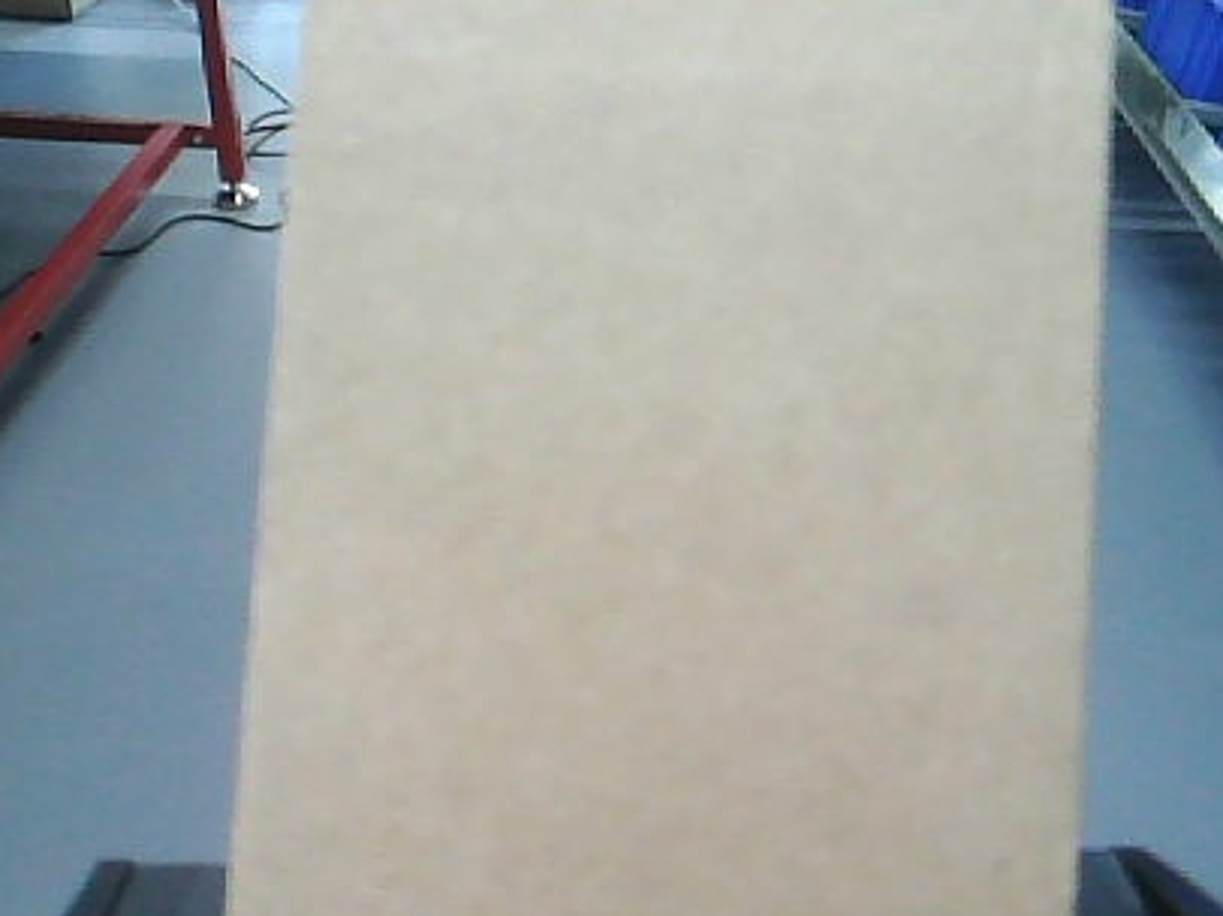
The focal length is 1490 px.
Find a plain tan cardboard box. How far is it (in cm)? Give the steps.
Position in the image: (676, 598)
Endpoints: (256, 578), (1086, 615)
Size in pixels = sqrt((1086 - 256)^2 + (615 - 578)^2) = 831 px
True size: about 4.5 cm
Depth = focal length * true size / size in pixels = 1490 * 4.5 / 831 = 8.1 cm
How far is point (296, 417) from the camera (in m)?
0.08
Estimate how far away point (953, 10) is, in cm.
8.4
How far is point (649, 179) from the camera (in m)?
0.08
